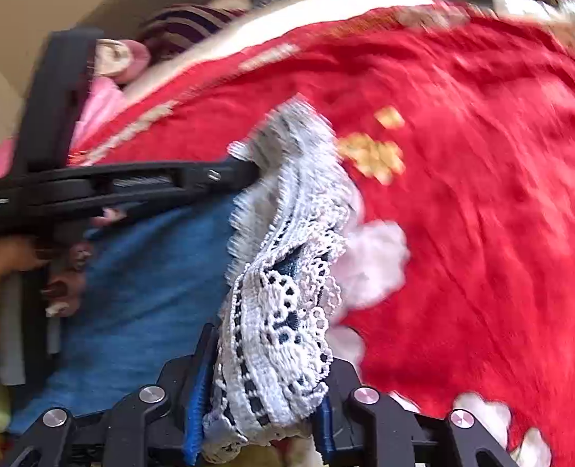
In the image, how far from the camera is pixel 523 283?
105 mm

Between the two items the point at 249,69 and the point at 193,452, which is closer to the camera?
the point at 193,452

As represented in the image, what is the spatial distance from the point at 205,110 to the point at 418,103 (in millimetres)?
272

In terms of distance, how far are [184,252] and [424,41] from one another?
0.940ft

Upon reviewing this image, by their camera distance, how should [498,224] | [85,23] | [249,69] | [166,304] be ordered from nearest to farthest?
[498,224] → [166,304] → [249,69] → [85,23]

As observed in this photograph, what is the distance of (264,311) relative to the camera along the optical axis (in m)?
0.090

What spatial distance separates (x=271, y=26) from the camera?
74.6cm

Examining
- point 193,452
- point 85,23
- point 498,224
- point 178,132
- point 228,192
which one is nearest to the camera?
point 193,452

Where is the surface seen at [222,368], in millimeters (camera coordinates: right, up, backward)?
(-18, -39, -86)

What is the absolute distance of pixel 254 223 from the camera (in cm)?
16.6

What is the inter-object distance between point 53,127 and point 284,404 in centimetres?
15.2

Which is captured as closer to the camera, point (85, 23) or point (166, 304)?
point (166, 304)

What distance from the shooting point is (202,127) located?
1.130ft

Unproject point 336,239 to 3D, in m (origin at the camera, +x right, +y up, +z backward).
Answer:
(0.019, -0.002, -0.125)

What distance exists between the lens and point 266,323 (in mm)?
88

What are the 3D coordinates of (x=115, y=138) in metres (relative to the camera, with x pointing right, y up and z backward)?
(-0.306, 0.179, -0.513)

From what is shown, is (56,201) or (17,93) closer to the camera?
(56,201)

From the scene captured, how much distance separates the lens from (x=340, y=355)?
119mm

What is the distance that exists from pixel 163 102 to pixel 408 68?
45.8 centimetres

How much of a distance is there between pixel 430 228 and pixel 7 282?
0.730ft

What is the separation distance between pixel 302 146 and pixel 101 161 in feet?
1.330

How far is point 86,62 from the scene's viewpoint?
0.399 ft

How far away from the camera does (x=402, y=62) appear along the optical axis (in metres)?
0.242
